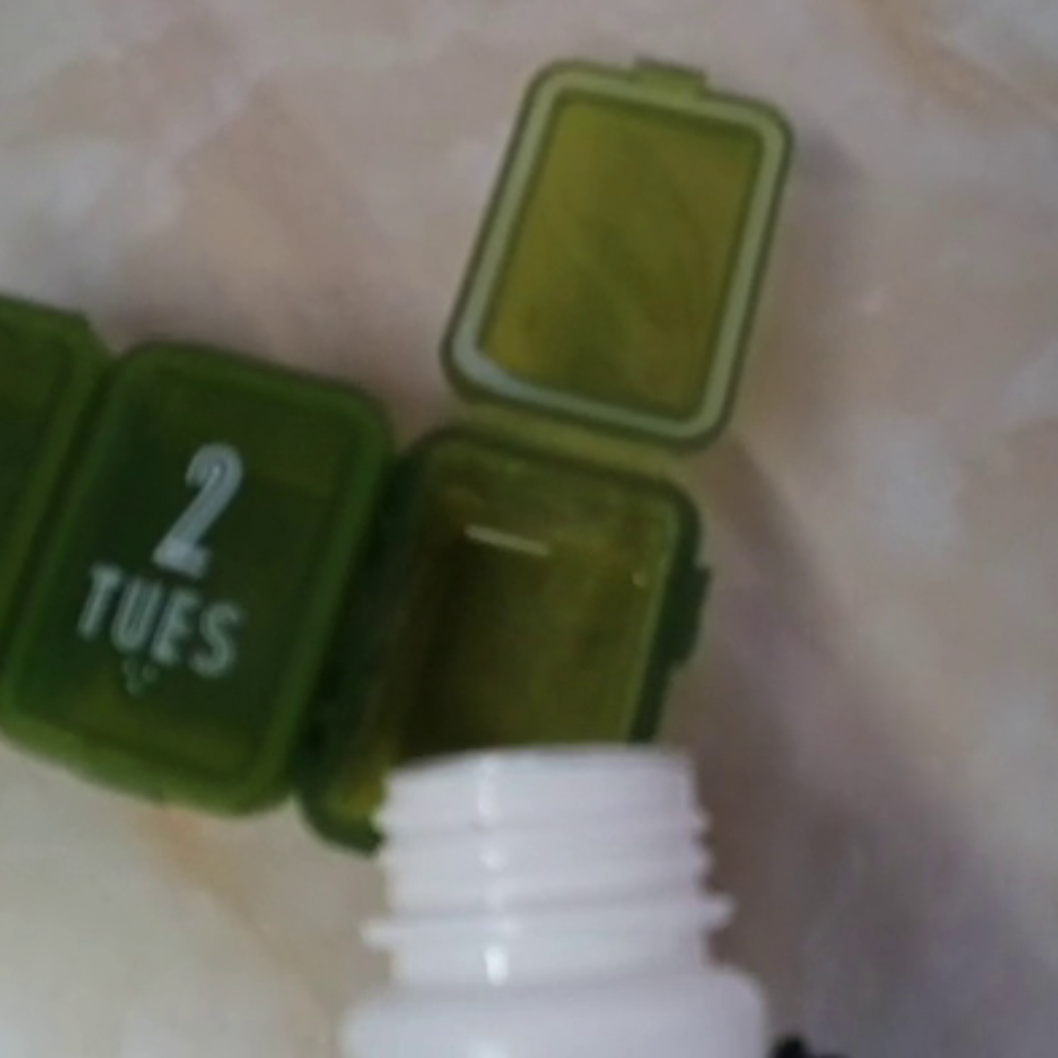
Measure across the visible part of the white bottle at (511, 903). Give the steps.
Real span ≈ 2.3 cm
Opposite edges: (391, 903), (728, 903)
Span in pixels = 728 - 391 = 337 px
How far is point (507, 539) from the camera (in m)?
0.130
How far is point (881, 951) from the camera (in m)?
0.130
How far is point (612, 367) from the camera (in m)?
0.133
